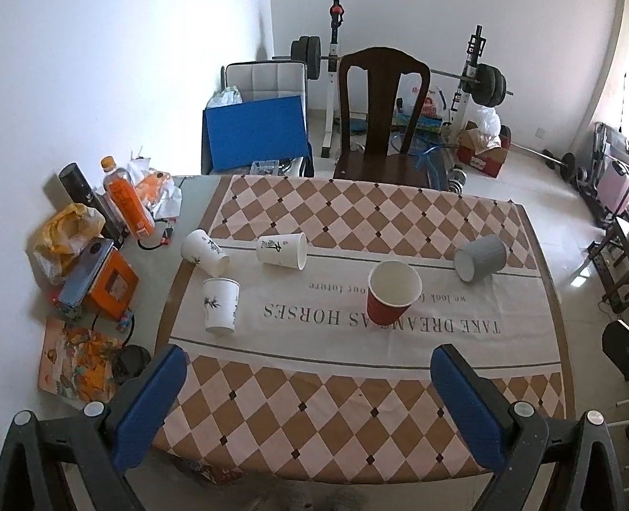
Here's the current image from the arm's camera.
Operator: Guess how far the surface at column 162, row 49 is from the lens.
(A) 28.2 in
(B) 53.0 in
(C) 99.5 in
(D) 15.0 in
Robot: (A) 28.2 in
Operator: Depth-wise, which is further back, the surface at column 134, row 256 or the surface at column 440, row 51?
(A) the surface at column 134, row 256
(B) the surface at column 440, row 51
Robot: (B) the surface at column 440, row 51
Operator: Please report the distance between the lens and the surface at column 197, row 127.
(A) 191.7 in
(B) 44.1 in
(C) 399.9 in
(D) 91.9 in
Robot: (B) 44.1 in
